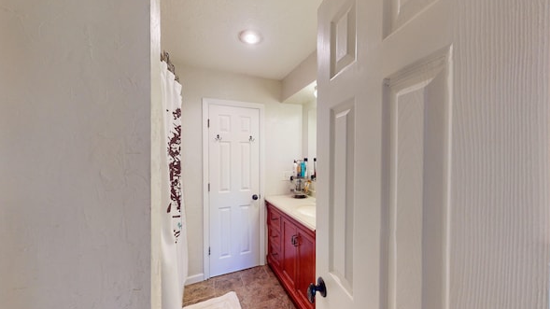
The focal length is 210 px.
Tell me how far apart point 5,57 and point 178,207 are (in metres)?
1.21

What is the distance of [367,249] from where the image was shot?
500 mm

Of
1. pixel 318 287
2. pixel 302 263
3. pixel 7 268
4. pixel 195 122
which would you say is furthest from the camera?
pixel 195 122

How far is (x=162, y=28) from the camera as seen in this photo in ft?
5.10

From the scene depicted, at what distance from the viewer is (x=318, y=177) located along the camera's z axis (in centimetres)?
80

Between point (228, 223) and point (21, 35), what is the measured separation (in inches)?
85.4

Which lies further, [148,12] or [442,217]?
[148,12]

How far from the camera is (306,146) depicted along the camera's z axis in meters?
2.58

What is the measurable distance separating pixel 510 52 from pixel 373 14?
332mm

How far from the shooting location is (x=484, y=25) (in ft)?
0.88

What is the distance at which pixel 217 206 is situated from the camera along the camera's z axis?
7.52ft

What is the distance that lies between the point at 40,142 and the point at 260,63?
6.22 feet

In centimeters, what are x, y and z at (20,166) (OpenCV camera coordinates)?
(-50, 2, 42)

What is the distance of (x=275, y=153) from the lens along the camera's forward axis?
2540 millimetres

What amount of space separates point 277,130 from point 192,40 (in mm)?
1245

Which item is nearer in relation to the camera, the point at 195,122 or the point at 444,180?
the point at 444,180

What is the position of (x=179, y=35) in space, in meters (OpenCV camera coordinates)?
(-0.73, -0.91, 1.65)

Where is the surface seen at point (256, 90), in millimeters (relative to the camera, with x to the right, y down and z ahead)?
(-211, -735, 2427)

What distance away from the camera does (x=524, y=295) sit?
0.71 feet

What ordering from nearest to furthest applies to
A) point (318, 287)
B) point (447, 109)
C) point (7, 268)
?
point (447, 109) < point (7, 268) < point (318, 287)

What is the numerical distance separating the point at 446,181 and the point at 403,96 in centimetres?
18

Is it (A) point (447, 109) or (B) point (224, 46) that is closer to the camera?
(A) point (447, 109)

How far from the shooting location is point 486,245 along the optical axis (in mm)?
261
